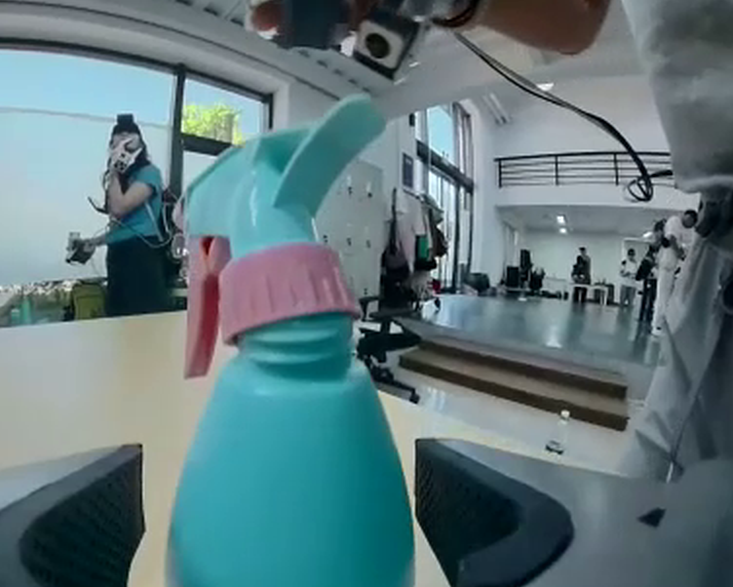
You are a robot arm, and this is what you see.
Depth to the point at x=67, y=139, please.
approximately 4.1 feet
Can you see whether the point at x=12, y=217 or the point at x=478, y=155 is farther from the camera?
the point at x=478, y=155
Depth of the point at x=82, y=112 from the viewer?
approximately 4.3 feet
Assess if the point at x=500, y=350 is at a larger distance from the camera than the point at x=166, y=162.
yes
